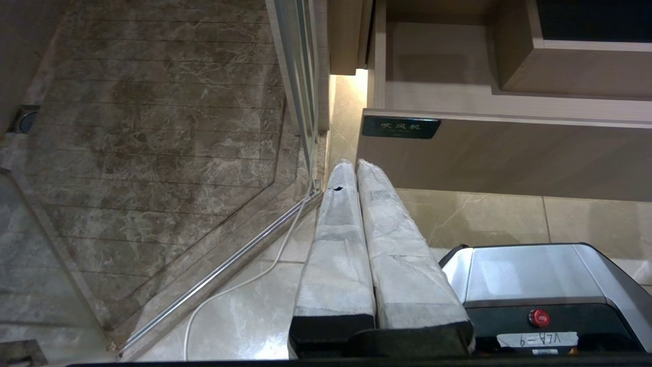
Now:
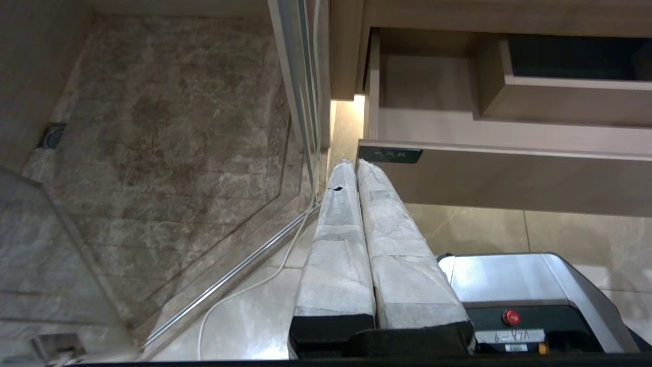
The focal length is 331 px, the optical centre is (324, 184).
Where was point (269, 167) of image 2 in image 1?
[263, 151]
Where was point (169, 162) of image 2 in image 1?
[153, 147]
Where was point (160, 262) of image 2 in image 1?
[142, 257]
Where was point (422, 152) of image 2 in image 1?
[439, 123]
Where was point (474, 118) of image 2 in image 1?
[494, 92]
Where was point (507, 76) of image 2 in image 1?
[536, 39]
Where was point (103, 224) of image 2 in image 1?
[79, 214]
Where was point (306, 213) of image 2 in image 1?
[303, 202]
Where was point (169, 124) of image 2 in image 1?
[153, 105]
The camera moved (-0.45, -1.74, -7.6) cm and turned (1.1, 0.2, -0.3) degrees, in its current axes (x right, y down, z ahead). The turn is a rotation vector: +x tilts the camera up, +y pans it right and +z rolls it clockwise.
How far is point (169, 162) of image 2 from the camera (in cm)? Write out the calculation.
Match in image 1: (153, 147)
Lens distortion: small
Without the rotation = (153, 147) rotated by (-1.1, -0.2, 0.3) degrees = (152, 152)
Parallax in x = 152 − 169 = -17 px
Pixels from centre = 152 − 324 = -172 px
Depth = (focal length × move right − pixels from centre × move ahead) ÷ parallax = (331 × (-0.45) − (-172) × (-7.6)) ÷ (-17) = (-148.95 − 1307.2) ÷ (-17) = -1456.15 ÷ (-17) = 85.7 cm
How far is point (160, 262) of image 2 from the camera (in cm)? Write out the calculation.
Match in image 1: (142, 257)
Lens distortion: small
Without the rotation = (142, 257) rotated by (-1.1, -0.2, 0.3) degrees = (139, 263)
Parallax in x = 139 − 160 = -21 px
Pixels from centre = 139 − 324 = -185 px
Depth = (focal length × move right − pixels from centre × move ahead) ÷ parallax = (331 × (-0.45) − (-185) × (-7.6)) ÷ (-21) = (-148.95 − 1406) ÷ (-21) = -1554.95 ÷ (-21) = 74.0 cm
